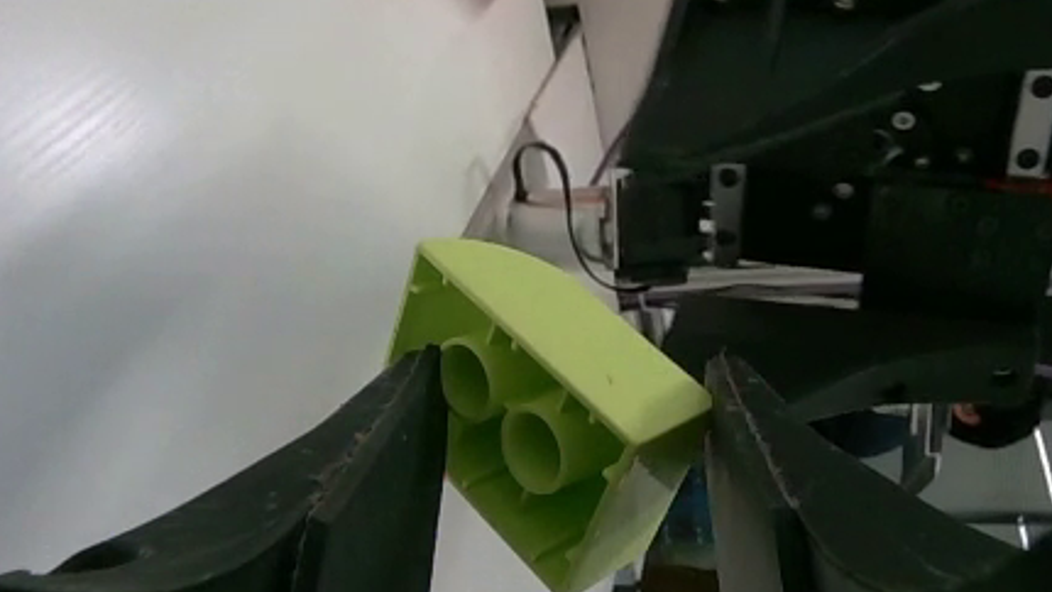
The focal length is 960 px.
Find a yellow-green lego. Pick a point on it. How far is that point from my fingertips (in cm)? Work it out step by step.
Where the fingertips would meet: pixel (574, 377), depth ≈ 14.9 cm
Yellow-green lego: pixel (573, 434), depth ≈ 13.1 cm
Forward = object depth - fingertip depth = 13.1 - 14.9 = -1.8 cm
Right of the fingertips ≈ 0.1 cm
Down from the fingertips ≈ 0.6 cm
Straight-line distance = √(forward² + right² + down²) = √((-1.8)² + 0.1² + 0.6²) = 1.9 cm
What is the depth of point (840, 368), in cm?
25.2
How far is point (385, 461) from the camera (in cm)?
10.8
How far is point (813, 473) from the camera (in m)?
0.094
